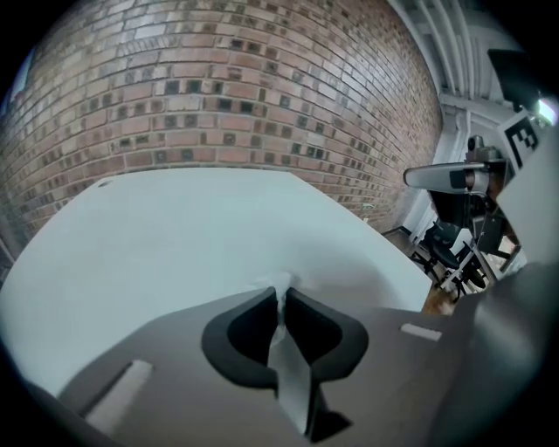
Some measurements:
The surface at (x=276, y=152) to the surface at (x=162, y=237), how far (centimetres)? 51.1 centimetres
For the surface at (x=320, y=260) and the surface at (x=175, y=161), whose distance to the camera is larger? the surface at (x=175, y=161)
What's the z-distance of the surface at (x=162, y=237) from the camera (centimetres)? 14.3 centimetres
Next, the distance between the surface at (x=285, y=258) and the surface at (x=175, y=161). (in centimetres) 51.1 centimetres
